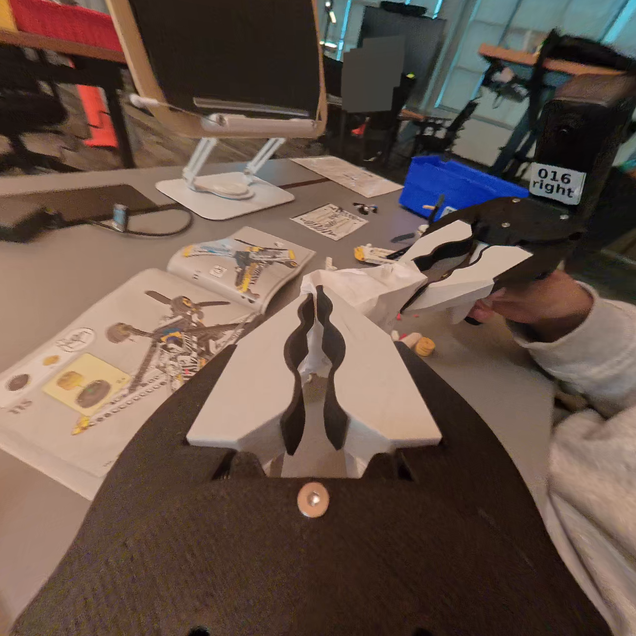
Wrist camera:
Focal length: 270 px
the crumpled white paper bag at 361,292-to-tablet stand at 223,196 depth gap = 340 mm
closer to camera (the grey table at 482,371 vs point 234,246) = the grey table at 482,371
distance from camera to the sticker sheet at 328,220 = 532 mm
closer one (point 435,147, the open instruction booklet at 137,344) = the open instruction booklet at 137,344
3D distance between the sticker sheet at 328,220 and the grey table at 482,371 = 379 mm
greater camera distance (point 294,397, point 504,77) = point 504,77
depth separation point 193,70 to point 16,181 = 85 mm
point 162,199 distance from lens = 450 mm
